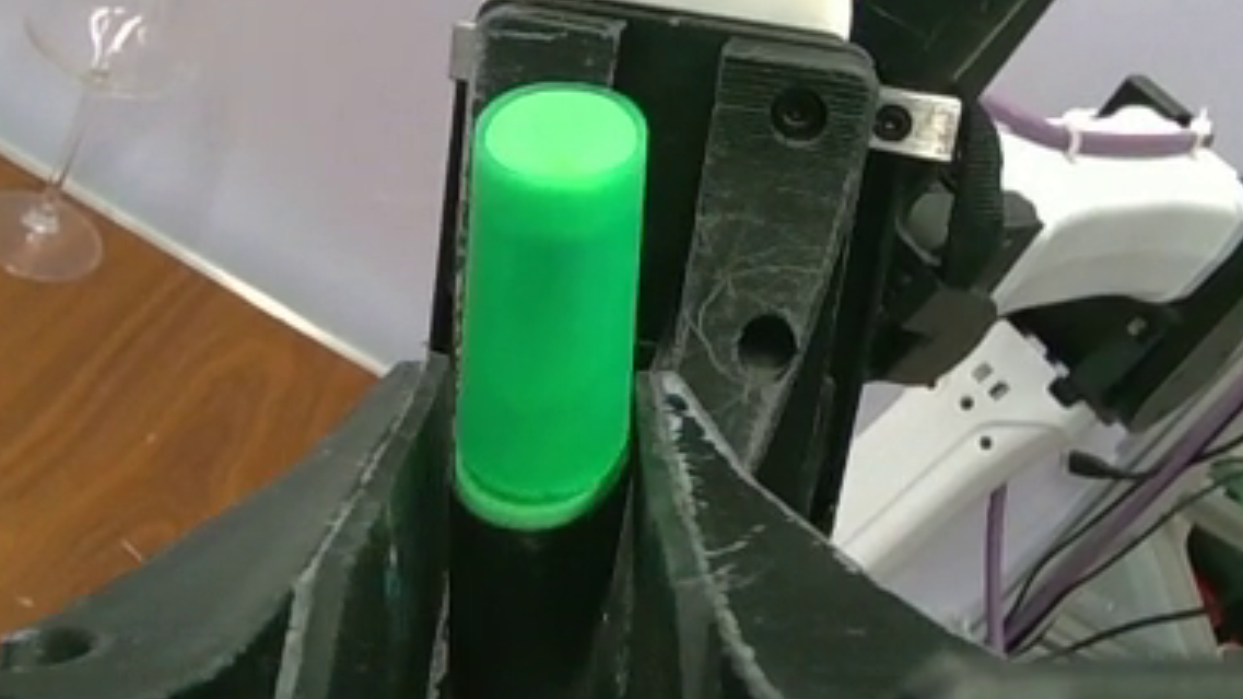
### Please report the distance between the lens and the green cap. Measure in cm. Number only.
10.9

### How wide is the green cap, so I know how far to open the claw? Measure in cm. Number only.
1.6

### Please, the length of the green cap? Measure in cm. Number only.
4.1

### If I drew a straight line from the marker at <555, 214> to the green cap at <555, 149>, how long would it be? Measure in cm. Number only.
0.6

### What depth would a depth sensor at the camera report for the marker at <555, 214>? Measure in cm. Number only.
10.7

